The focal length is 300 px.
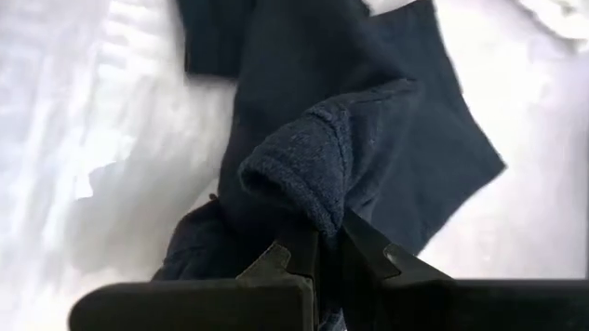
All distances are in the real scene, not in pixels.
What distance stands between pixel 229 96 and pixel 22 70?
0.103 metres

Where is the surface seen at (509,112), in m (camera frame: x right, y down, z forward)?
(0.232, -0.057, 0.320)

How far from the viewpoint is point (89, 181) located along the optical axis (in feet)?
0.521

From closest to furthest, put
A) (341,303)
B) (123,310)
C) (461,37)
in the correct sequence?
(123,310)
(341,303)
(461,37)

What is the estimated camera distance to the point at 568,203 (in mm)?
362

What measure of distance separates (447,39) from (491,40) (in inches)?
2.67

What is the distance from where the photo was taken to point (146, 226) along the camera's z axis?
0.554 feet

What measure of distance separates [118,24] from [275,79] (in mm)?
93

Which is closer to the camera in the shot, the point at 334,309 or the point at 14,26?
the point at 334,309

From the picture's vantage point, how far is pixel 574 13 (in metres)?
0.324

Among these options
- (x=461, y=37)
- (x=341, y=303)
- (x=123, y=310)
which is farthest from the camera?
(x=461, y=37)

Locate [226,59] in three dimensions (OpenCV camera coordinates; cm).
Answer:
(-4.3, -6.7, 19.0)

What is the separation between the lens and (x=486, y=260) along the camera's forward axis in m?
0.293

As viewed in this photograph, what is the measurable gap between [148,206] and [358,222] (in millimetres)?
130

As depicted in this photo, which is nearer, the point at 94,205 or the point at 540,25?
the point at 94,205

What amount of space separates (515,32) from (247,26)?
0.314 metres

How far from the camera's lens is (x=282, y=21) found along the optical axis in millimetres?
190

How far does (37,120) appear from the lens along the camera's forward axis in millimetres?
151

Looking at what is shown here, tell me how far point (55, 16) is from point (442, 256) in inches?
12.67

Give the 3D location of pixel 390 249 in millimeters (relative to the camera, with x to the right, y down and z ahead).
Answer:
(23, 20, 70)

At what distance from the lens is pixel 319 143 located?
103 millimetres

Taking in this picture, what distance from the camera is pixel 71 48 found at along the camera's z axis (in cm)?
15.9

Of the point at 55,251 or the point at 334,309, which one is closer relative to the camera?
the point at 334,309
